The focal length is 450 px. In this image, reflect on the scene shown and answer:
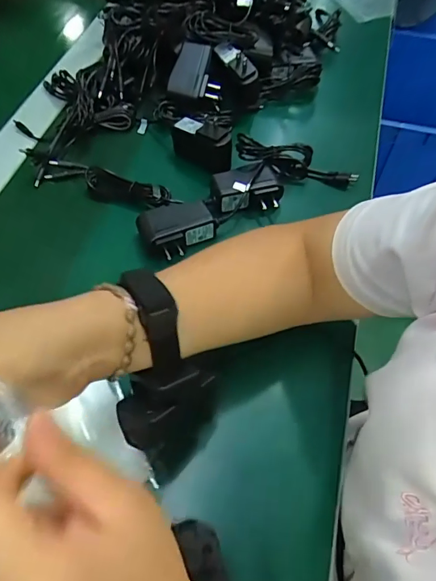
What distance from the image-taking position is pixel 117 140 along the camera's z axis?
1.781 ft

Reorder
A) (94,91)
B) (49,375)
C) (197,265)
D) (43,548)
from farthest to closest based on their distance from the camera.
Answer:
1. (94,91)
2. (197,265)
3. (49,375)
4. (43,548)

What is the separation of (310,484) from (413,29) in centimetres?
129.6

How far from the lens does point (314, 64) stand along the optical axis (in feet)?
1.93

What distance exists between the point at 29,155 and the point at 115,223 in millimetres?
121

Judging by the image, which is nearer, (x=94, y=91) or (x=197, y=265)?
(x=197, y=265)

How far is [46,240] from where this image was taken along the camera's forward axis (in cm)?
48.1

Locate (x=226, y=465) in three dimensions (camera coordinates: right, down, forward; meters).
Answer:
(0.007, 0.147, 0.375)

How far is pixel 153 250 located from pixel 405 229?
0.24 metres

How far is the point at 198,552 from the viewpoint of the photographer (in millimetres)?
231

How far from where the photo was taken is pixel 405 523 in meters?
0.24

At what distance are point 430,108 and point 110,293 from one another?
127.6 cm

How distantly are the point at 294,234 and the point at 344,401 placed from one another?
14.9 centimetres

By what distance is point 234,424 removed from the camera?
379mm

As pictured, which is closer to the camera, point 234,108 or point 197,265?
point 197,265

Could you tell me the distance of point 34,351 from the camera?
0.734 feet

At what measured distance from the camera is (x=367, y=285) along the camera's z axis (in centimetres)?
29.9

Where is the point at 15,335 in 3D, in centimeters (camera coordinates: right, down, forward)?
(-10.1, 2.2, 22.3)

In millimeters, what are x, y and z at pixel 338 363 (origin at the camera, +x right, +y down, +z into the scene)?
(102, 62, 380)

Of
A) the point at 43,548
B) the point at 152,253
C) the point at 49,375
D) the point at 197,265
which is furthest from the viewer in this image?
the point at 152,253

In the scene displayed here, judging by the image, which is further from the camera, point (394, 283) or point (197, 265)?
point (197, 265)

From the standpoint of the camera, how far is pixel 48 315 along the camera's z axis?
23.7 centimetres

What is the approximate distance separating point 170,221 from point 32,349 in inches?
9.40
